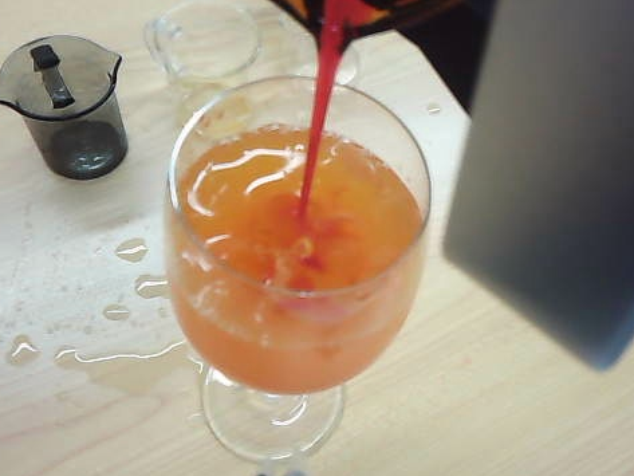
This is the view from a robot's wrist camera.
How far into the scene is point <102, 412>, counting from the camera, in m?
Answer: 0.307 metres
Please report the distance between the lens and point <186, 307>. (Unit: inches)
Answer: 6.5 inches
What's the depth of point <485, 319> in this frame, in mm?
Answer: 354 millimetres
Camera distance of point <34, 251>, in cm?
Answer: 34.6 centimetres
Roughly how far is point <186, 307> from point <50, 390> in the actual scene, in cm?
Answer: 18.6 centimetres
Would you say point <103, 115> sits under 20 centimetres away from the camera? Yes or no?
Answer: No
